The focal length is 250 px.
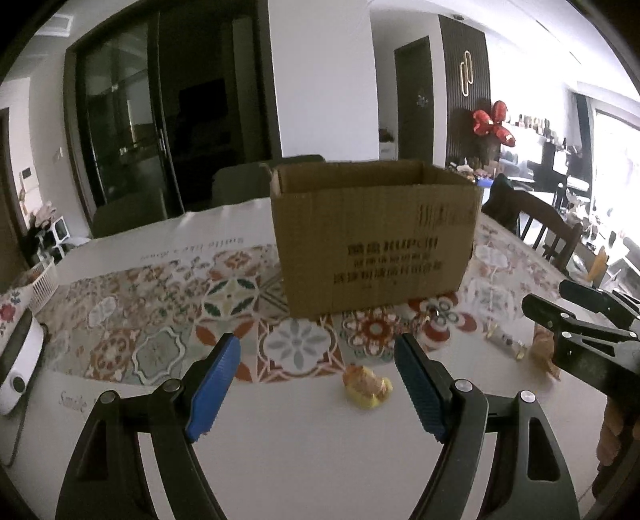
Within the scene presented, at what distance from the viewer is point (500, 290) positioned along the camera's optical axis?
0.29 m

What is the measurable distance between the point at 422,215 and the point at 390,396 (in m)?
0.18

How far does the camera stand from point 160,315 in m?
0.31

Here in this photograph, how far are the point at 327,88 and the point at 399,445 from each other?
151.6 cm

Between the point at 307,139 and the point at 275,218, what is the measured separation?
1275 mm

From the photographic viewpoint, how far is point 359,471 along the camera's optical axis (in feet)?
0.47

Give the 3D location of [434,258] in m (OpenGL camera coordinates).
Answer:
(0.134, 0.015, -0.258)

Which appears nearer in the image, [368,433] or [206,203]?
[368,433]

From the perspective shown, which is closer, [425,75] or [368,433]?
[368,433]

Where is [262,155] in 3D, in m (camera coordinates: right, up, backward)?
(-0.343, 0.731, -1.405)

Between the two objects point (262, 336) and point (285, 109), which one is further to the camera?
point (285, 109)

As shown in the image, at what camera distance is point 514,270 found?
0.33m

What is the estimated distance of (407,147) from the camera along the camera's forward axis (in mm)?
2928

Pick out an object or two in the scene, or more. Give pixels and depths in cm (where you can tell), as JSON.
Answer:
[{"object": "yellow wrapped snack", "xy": [366, 386], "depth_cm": 19.3}, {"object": "slim white snack bar", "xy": [502, 340], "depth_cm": 21.6}, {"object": "white basket", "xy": [42, 279]}, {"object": "white appliance", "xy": [18, 360]}, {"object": "open cardboard box", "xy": [376, 235], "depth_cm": 23.3}, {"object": "orange packet", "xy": [544, 352]}]

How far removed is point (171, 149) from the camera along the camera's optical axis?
1.25 meters

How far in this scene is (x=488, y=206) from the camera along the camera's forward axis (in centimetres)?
64.8

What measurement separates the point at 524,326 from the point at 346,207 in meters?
0.28

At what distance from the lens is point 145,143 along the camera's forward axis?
116.5 cm
